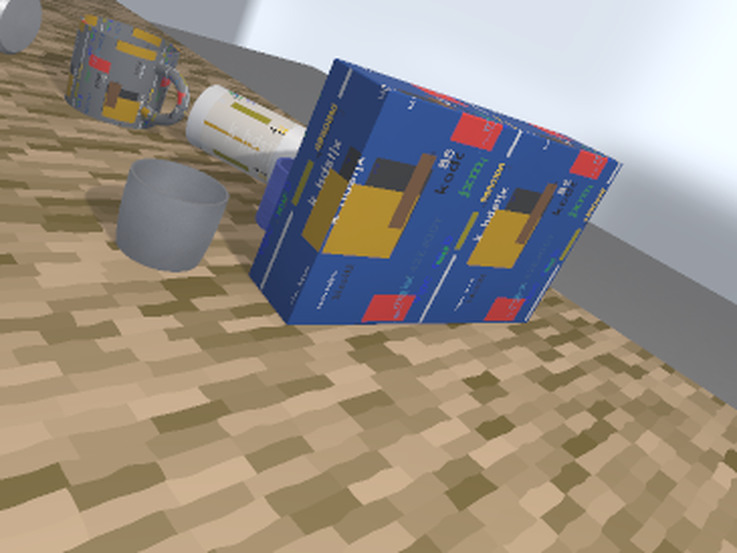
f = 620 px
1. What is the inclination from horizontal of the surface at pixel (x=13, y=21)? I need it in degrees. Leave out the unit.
90
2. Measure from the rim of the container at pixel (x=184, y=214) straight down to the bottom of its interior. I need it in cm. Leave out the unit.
4
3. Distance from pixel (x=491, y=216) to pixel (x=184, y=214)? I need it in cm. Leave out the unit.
19
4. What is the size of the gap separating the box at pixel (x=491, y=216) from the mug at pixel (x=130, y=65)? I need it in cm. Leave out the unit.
19
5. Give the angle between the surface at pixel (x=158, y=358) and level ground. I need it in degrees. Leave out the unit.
0
